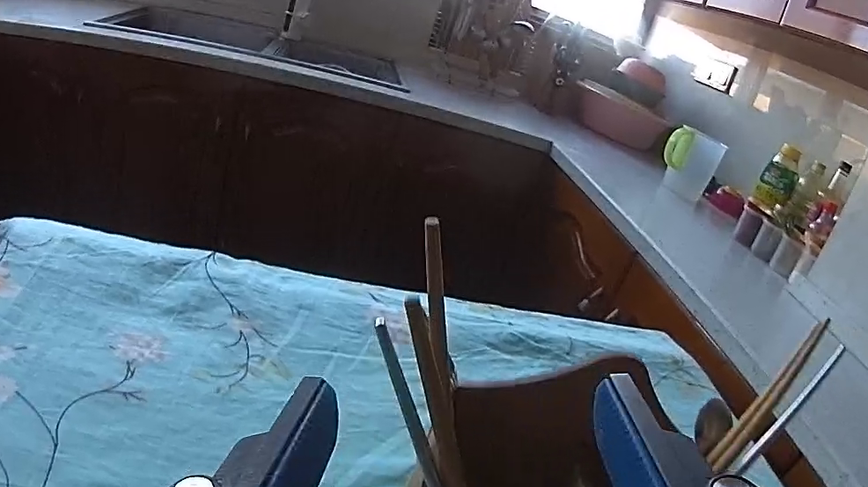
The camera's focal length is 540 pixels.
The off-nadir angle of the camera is 64°.
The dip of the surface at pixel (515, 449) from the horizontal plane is 65°.
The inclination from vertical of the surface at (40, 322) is 90°.
